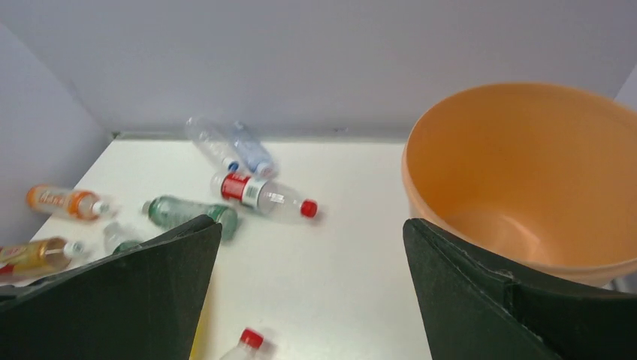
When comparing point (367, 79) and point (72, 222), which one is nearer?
point (367, 79)

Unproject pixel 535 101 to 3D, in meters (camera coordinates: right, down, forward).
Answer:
(0.261, -0.091, 0.380)

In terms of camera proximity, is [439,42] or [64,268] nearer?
[439,42]

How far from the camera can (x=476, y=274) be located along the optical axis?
0.08 meters

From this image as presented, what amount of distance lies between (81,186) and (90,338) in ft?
3.07

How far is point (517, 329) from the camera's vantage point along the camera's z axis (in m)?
0.07

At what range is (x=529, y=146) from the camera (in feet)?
1.39

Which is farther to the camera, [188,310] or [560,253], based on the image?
[560,253]

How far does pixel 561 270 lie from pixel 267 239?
0.46 metres

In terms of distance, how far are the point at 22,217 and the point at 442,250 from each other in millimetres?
977

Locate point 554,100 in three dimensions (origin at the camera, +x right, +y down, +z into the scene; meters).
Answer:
(0.275, -0.091, 0.369)

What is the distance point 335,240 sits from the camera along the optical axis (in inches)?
22.60

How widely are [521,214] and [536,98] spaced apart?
0.680 ft

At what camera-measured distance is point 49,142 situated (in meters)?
0.81

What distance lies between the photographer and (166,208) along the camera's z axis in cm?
62.3

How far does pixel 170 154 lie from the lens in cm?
82.4

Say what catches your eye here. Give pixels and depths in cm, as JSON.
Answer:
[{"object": "bin", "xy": [526, 172], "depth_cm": 45.3}]

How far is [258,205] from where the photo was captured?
60.5 cm
